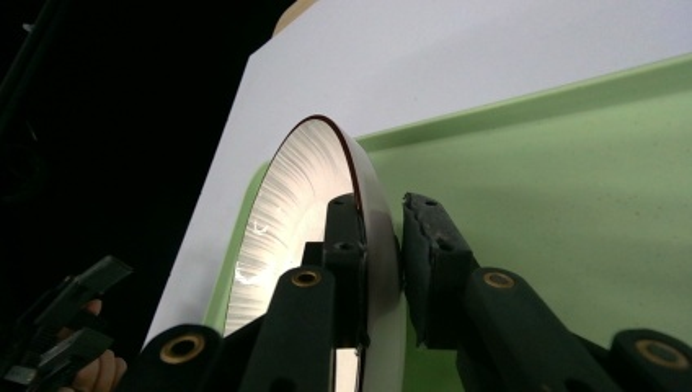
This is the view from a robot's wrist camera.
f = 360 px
How distant is the surface at x=253, y=247 from the surface at x=630, y=376?
A. 18.7 cm
B. 11.3 cm
A
How distant is the surface at x=227, y=240 from the surface at x=332, y=265?
A. 34.4 cm
B. 74.7 cm
A
How distant is the surface at x=430, y=188 from the surface at x=526, y=164?
A. 2.4 cm
B. 5.1 cm
B
distance from camera to the surface at x=536, y=182?
A. 23.7 cm
B. 14.9 cm
C. 9.4 cm
B
